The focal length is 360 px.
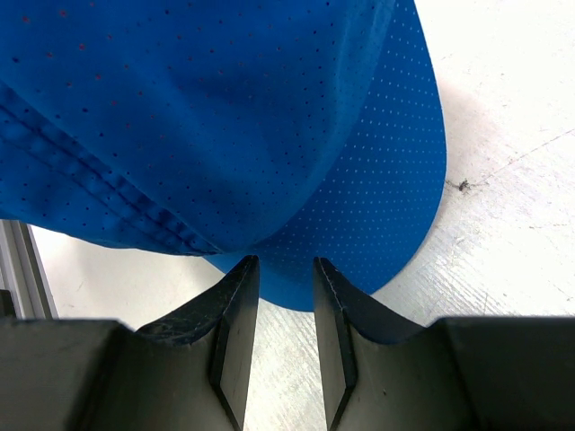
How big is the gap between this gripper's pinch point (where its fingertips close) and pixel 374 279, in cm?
6.1

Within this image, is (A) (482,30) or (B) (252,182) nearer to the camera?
(B) (252,182)

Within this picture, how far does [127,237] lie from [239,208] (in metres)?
0.034

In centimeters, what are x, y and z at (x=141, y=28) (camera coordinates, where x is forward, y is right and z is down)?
(6.9, -2.8, -3.7)

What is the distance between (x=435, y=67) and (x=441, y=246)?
0.352 ft

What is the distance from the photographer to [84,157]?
0.258ft

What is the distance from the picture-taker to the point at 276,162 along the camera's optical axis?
0.364 ft

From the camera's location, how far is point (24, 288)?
346 mm

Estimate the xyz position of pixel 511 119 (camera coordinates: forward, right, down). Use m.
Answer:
(0.180, 0.116, -0.049)

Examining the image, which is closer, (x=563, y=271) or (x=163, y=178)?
(x=163, y=178)

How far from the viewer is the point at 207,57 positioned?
0.080 meters

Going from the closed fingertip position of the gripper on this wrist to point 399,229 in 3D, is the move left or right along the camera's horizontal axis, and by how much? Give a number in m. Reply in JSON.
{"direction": "right", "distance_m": 0.059}

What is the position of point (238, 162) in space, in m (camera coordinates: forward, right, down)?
(0.101, -0.013, -0.015)

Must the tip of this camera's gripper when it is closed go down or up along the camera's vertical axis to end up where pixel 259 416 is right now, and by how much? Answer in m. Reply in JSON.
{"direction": "down", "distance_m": 0.096}

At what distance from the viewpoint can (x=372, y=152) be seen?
5.68 inches

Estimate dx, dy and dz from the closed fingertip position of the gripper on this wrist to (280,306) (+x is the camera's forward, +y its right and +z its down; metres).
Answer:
(0.050, 0.000, 0.033)

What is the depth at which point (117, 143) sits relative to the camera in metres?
0.078

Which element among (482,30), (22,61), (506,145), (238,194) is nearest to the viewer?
(22,61)

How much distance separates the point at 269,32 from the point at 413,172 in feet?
0.331

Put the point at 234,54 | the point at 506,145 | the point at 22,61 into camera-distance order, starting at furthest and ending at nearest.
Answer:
the point at 506,145 > the point at 234,54 > the point at 22,61

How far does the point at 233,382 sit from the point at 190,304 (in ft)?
0.074

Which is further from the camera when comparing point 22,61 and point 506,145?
point 506,145

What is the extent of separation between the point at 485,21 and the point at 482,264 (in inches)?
5.55

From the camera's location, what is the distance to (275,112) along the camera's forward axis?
101 millimetres

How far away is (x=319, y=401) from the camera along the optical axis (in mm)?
186

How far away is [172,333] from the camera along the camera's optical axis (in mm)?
70

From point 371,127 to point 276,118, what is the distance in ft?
0.167
